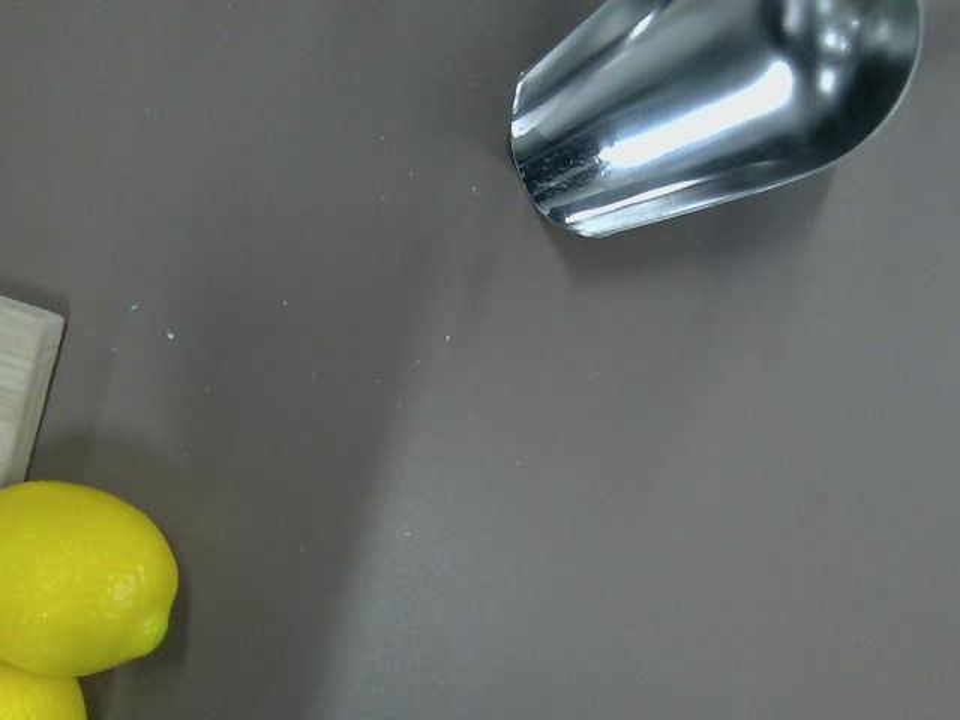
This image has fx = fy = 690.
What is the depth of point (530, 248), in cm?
29.3
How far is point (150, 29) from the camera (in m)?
0.29
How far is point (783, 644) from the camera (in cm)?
30.2
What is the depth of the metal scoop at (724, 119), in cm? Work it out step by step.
Actual size ≈ 13.7 cm
Endpoints: (510, 119), (887, 119)
Apparent size = 887 - 510 = 377 px
Depth = focal length × actual size / apparent size = 690 × 13.7 / 377 = 25.1 cm
